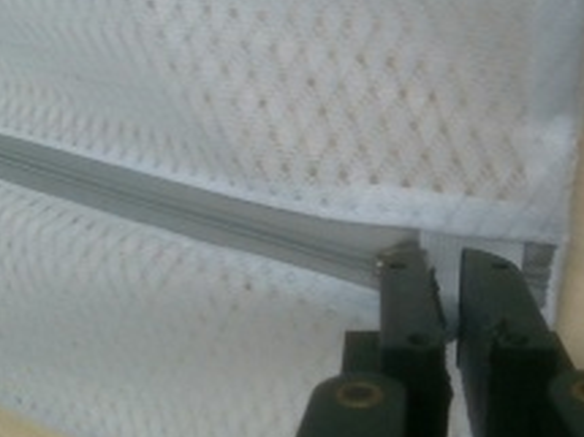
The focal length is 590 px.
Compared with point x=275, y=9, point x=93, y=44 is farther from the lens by 4 centimeters.
